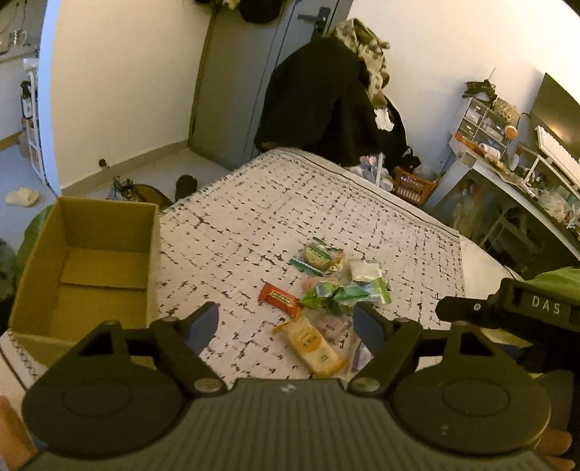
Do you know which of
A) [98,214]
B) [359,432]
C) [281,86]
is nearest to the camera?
[359,432]

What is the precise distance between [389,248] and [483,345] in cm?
49.1

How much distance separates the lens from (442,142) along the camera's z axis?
3.139ft

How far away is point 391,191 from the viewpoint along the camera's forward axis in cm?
79.7

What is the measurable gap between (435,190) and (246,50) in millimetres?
1158

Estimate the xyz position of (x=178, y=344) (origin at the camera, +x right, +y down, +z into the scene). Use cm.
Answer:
(-3.5, 3.3, 7.7)

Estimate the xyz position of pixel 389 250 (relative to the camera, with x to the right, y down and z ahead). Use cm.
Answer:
(21.0, 1.7, 53.1)

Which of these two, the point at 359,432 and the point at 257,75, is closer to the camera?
the point at 359,432

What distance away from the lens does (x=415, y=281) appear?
0.468 m

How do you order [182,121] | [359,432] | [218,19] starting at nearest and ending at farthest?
[359,432]
[218,19]
[182,121]

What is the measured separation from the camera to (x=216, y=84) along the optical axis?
1.334m

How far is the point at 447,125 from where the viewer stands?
0.915m

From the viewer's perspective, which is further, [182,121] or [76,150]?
[182,121]

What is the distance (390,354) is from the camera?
2.85 inches

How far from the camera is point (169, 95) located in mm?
1248

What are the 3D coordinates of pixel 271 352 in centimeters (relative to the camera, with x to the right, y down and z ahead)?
(-2.0, 13.6, 31.4)

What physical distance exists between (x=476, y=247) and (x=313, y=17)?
3.825 feet

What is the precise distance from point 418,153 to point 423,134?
8.8 centimetres

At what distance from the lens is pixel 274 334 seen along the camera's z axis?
0.335 m

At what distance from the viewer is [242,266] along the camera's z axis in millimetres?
413

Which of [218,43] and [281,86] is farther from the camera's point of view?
[218,43]

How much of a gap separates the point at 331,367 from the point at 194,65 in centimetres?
163.6

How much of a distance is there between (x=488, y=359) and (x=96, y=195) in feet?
4.673
